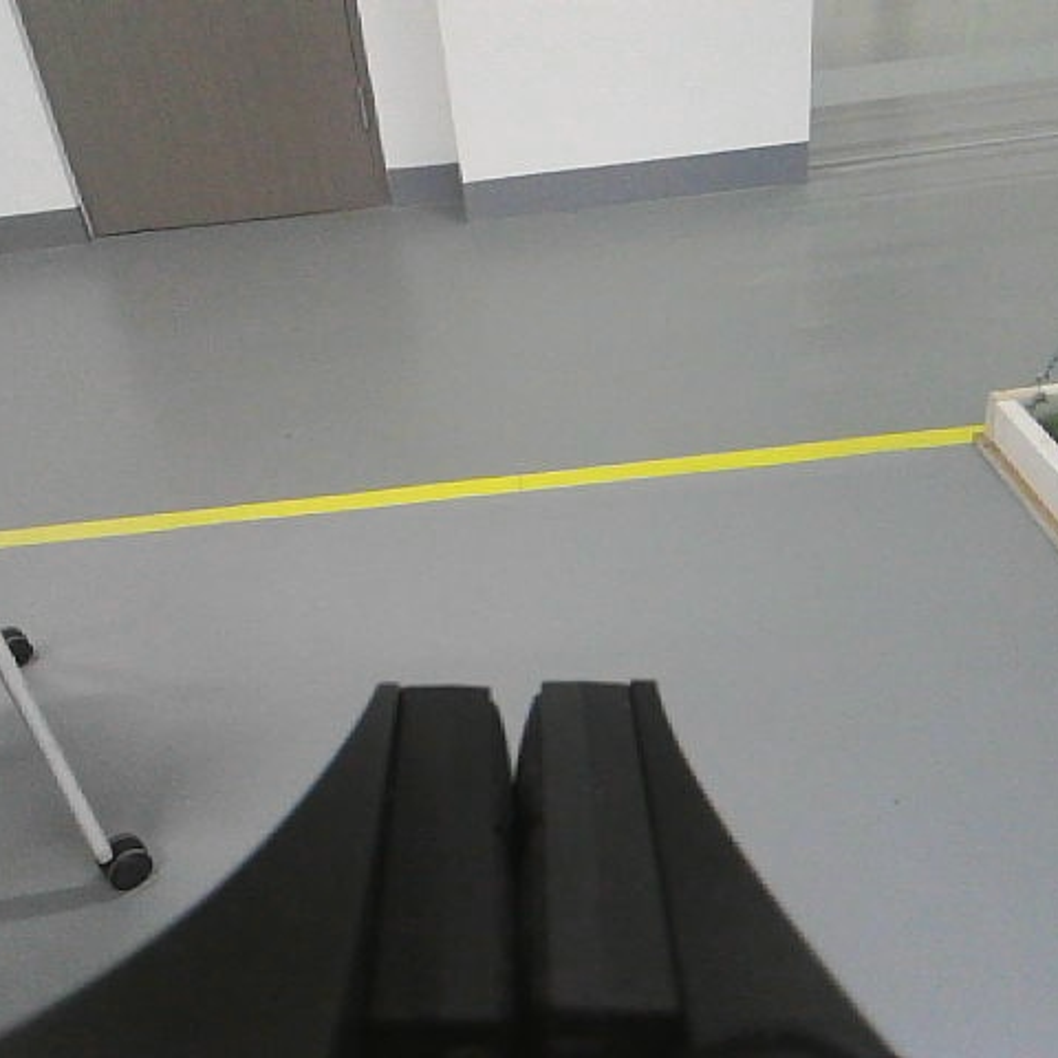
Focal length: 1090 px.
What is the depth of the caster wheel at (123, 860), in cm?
121.3
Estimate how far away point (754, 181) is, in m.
3.04
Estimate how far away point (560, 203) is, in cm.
306.5
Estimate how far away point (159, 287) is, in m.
2.92
